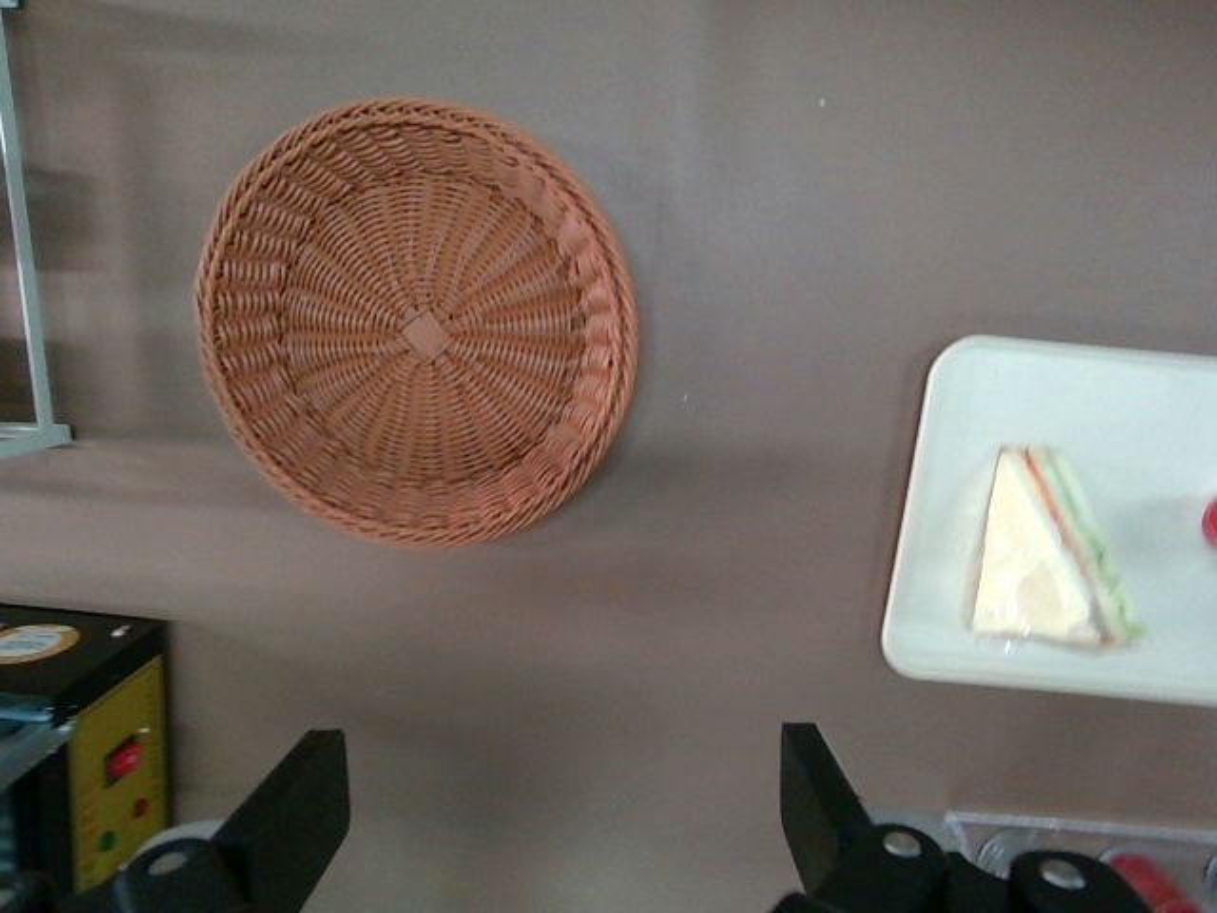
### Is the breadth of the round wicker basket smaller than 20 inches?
yep

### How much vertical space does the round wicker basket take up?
2.2 inches

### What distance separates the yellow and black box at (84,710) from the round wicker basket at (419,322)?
13.9 inches

